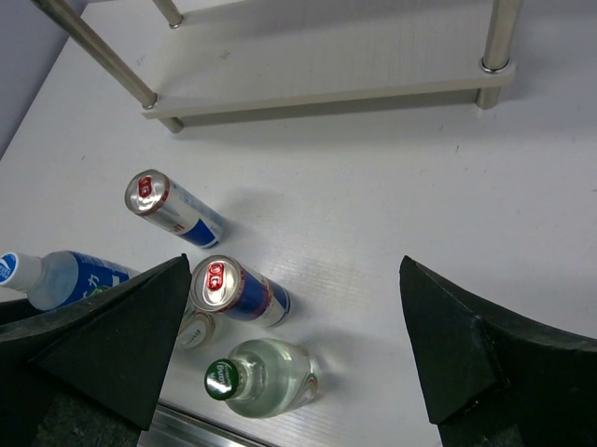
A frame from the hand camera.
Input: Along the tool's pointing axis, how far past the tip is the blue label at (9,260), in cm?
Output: 8.7 cm
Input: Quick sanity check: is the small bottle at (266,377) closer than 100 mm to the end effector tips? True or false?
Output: False
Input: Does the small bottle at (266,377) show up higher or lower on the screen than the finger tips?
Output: Lower
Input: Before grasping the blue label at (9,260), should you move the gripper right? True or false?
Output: False
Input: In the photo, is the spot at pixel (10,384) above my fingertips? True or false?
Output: False
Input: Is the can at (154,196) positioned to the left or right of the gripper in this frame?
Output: Left
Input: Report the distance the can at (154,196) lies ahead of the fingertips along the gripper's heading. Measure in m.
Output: 0.182 m
